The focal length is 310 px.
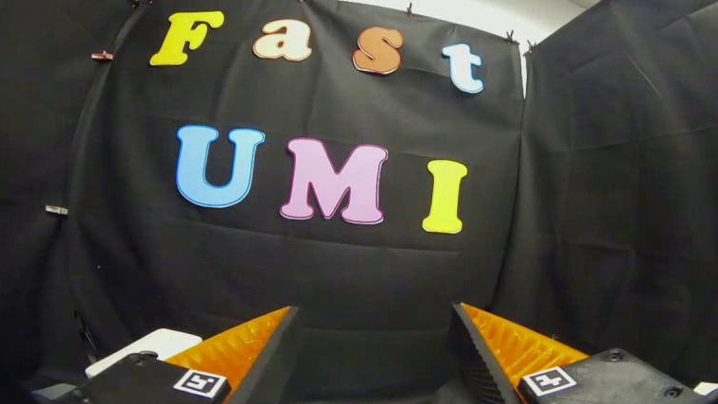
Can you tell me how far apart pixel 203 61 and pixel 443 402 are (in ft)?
6.889

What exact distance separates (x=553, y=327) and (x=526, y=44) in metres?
1.885

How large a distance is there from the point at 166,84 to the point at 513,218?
1651mm

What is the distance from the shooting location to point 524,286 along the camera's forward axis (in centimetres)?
104.8

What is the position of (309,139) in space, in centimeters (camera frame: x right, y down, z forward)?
(-18.5, -26.3, 112.1)

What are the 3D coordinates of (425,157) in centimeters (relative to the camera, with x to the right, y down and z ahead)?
(26.1, -20.1, 119.5)

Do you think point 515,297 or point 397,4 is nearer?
point 515,297

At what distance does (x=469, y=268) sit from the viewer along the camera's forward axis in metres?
1.162

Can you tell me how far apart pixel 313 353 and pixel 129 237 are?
2.817ft

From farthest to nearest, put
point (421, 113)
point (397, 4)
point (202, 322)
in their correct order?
1. point (397, 4)
2. point (421, 113)
3. point (202, 322)

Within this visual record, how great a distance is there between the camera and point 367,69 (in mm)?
1240

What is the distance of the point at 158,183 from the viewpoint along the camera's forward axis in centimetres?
99.2

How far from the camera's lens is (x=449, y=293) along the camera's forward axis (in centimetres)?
113.5

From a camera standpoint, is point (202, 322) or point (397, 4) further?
point (397, 4)

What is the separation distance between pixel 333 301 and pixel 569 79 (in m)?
1.455

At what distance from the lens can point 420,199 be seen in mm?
1158

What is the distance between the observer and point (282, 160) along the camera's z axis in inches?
42.78

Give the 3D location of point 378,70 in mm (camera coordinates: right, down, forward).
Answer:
(80, -663, 1251)

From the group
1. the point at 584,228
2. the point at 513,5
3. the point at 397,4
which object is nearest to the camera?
the point at 584,228

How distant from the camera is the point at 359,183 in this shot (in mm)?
1124

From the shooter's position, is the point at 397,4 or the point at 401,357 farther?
the point at 397,4

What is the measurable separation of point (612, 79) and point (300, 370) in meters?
1.759

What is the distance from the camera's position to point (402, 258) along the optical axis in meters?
1.108
